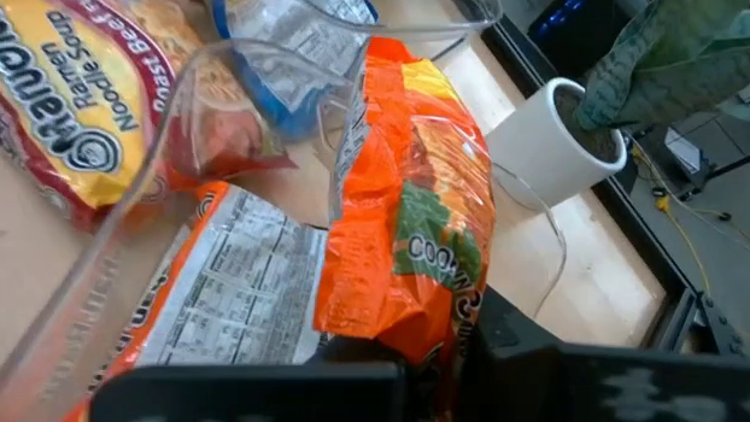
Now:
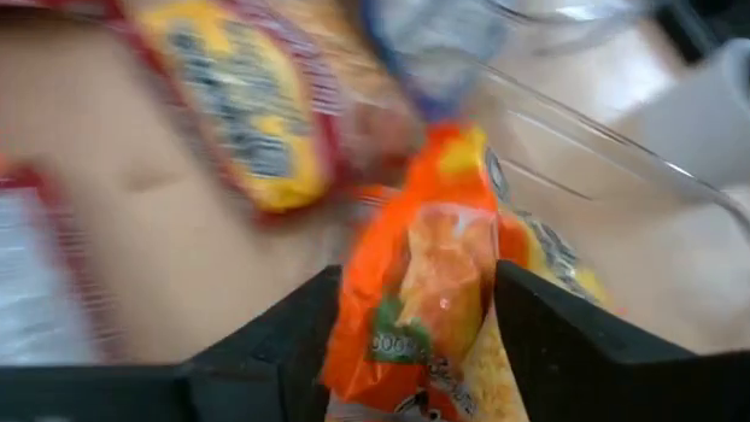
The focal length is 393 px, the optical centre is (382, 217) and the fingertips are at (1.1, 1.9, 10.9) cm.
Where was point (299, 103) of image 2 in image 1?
[131, 97]
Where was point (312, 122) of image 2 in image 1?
[144, 116]
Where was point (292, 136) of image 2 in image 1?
[118, 130]
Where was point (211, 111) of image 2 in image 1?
[26, 101]
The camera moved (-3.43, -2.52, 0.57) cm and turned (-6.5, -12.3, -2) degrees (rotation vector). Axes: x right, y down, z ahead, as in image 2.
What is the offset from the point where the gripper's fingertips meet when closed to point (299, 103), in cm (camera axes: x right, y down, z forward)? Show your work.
In image 1: (131, 97)
Lens distortion: small
Without the rotation = (131, 97) rotated by (6.5, 12.3, 2) degrees = (234, 55)
Disparity in x = 234 − 299 = -65 px
Pixels from centre = 234 − 382 = -148 px
Depth = (focal length × move right − pixels from centre × move ahead) ÷ disparity = (393 × (-3.43) − (-148) × 0.57) ÷ (-65) = (-1347.99 − (-84.36)) ÷ (-65) = -1263.63 ÷ (-65) = 19.4 cm
Right of the camera = (x − centre x) × depth ÷ focal length = (299 − 382) × 19.4 ÷ 393 = -4.1 cm
Down from the camera = (y − centre y) × depth ÷ focal length = (103 − 217) × 19.4 ÷ 393 = -5.6 cm
Offset = (right, down, depth) − fingertips = (-4.1, -5.6, 19.4) − (1.1, 1.9, 10.9) = (-5.2, -7.5, 8.5) cm
Between the fingers? no
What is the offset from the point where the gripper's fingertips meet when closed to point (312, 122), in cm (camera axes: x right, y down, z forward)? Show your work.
In image 1: (144, 116)
Lens distortion: small
Without the rotation = (144, 116) rotated by (6.5, 12.3, 2) degrees = (245, 73)
Disparity in x = 245 − 312 = -67 px
Pixels from centre = 245 − 382 = -137 px
Depth = (focal length × move right − pixels from centre × move ahead) ÷ disparity = (393 × (-3.43) − (-137) × 0.57) ÷ (-67) = (-1347.99 − (-78.09)) ÷ (-67) = -1269.9 ÷ (-67) = 19.0 cm
Right of the camera = (x − centre x) × depth ÷ focal length = (312 − 382) × 19.0 ÷ 393 = -3.4 cm
Down from the camera = (y − centre y) × depth ÷ focal length = (122 − 217) × 19.0 ÷ 393 = -4.6 cm
Offset = (right, down, depth) − fingertips = (-3.4, -4.6, 19.0) − (1.1, 1.9, 10.9) = (-4.5, -6.5, 8.1) cm
Between the fingers? no
